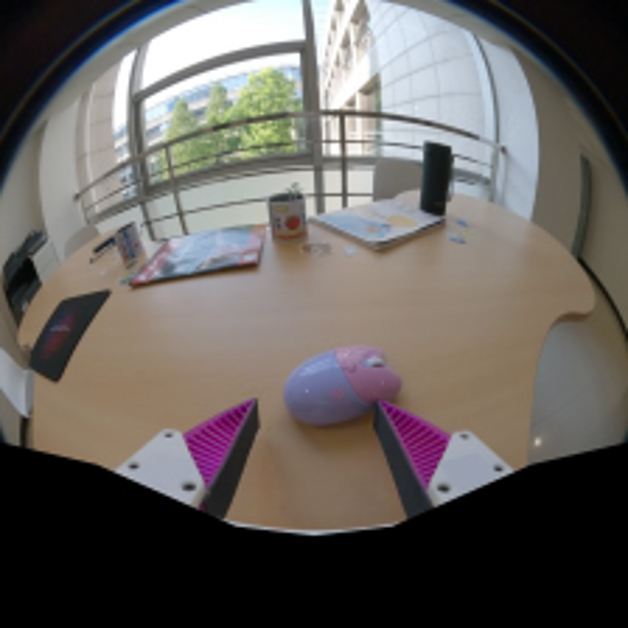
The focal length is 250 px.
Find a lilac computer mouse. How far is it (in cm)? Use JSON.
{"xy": [337, 388], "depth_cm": 18.1}
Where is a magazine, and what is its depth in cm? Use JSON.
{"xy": [197, 256], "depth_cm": 43.6}
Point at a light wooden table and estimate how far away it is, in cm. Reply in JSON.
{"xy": [309, 309], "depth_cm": 30.8}
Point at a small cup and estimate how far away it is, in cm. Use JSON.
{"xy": [287, 211], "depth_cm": 41.5}
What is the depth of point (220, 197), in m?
1.64
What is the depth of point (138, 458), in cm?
6.7
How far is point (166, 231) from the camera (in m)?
1.79
